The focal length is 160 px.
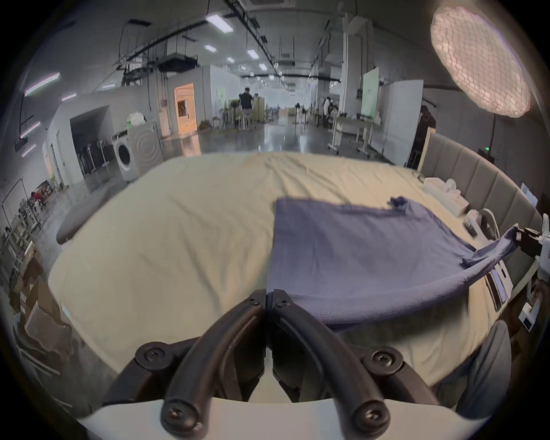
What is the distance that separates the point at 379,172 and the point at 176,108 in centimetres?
790.9

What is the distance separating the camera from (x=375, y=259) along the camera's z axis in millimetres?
323

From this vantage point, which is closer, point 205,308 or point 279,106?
point 205,308

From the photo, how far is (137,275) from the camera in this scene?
265mm

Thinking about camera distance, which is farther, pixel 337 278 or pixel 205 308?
pixel 337 278

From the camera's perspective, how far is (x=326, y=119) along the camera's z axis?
18.080ft

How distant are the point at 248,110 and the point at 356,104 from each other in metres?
3.81

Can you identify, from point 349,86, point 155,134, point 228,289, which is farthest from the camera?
point 349,86

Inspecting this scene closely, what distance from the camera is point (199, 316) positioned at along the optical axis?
8.80 inches

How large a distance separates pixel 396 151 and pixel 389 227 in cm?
316.3

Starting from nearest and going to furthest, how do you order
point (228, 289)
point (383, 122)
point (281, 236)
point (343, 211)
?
point (228, 289) < point (281, 236) < point (343, 211) < point (383, 122)

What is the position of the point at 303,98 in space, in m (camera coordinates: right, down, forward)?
(1.191, -5.142, 5.539)

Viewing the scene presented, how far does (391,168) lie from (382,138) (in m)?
3.01

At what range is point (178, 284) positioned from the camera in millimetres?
265

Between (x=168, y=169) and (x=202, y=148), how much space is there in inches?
119.50

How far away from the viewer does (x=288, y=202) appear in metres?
0.49

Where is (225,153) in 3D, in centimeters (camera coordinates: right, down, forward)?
(-32.0, -43.6, 96.9)

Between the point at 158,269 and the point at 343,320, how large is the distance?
1.210ft

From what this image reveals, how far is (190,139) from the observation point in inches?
172.62

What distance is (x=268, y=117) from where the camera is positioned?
5801 mm

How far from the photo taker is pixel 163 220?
420 millimetres

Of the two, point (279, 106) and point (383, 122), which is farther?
point (279, 106)

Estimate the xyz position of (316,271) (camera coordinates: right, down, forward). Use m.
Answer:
(0.081, 0.099, 0.300)
